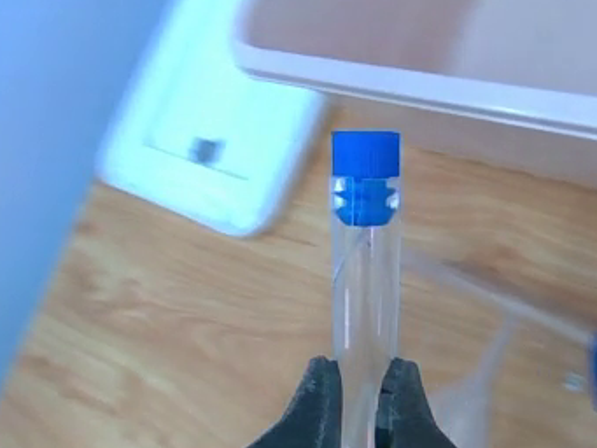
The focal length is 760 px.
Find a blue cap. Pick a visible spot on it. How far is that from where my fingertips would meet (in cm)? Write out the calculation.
Where the fingertips would meet: pixel (370, 383), depth ≈ 14.9 cm
Blue cap: pixel (363, 149), depth ≈ 13.4 cm
Forward = object depth - fingertip depth = 13.4 - 14.9 = -1.5 cm
Right of the fingertips ≈ -0.1 cm
Down from the fingertips ≈ -4.3 cm
Straight-line distance = sqrt(forward^2 + right^2 + down^2) = sqrt((-1.5)^2 + (-0.1)^2 + (-4.3)^2) = 4.6 cm
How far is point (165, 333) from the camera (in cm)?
56.1
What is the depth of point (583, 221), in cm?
41.1
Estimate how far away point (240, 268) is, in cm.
53.9
